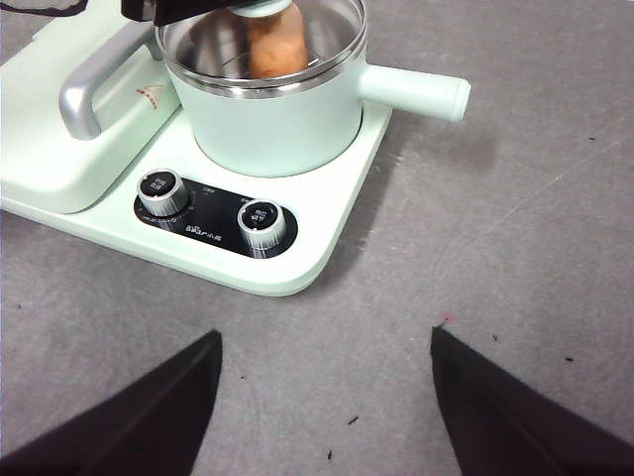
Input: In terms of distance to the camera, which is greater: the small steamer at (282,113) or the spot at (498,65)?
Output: spot at (498,65)
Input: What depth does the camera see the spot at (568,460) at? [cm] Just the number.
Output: 6.6
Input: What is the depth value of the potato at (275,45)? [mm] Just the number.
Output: 335
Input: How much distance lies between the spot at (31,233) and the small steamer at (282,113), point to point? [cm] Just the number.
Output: 27.3
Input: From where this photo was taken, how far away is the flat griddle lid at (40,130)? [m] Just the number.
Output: 0.357
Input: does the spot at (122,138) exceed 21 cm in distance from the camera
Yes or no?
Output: yes
